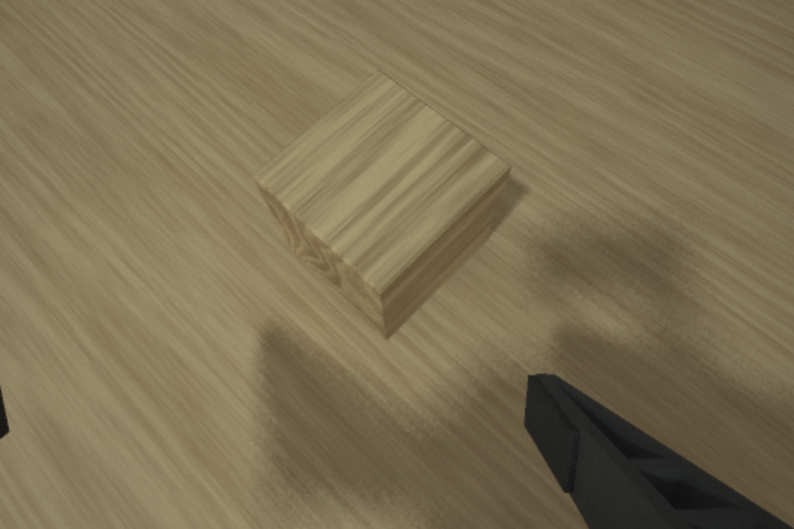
- the point at [370, 517] offset left or right of the fingertips: 2.1 cm right
- the point at [168, 441] left-right relation to gripper: left
- Cam view up-or-down from the gripper axis for the point at [370, 517]: down
- the point at [193, 341] lateral position vs fingertips: 4.5 cm left
- forward gap from the fingertips along the gripper's pointing direction to the point at [193, 341]: 9.4 cm
